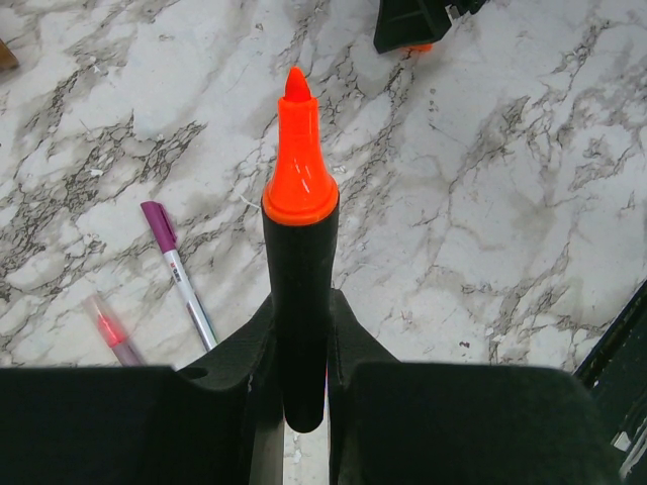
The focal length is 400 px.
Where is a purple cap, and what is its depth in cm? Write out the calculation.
Position in the image: (156, 214)
Opposite edges: (149, 201), (171, 248)
Apparent size = √((171 − 149)² + (248 − 201)²) = 52 px
Physical size ≈ 4.0 cm
Distance from the camera = focal length × physical size / apparent size = 400 × 4.0 / 52 = 30.8 cm
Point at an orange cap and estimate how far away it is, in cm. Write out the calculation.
Position in the image: (301, 194)
Opposite edges: (295, 225), (316, 101)
Apparent size = √((316 − 295)² + (225 − 101)²) = 126 px
Physical size ≈ 2.5 cm
Distance from the camera = focal length × physical size / apparent size = 400 × 2.5 / 126 = 7.9 cm
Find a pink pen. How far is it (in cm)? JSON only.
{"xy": [99, 312], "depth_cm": 28.9}
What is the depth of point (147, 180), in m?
0.309
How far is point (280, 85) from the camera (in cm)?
34.0
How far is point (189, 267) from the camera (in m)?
0.306
